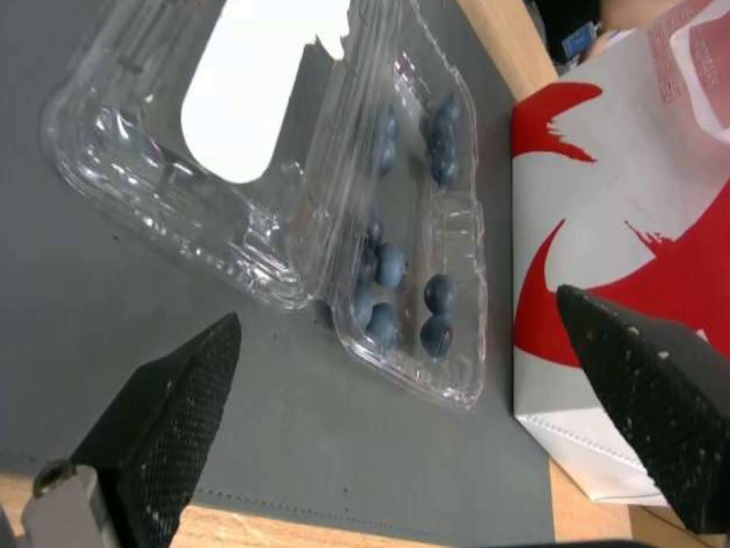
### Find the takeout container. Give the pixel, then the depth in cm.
(411, 299), 23.7 cm

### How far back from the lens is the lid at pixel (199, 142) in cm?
13.8 cm

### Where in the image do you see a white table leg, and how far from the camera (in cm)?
not in view

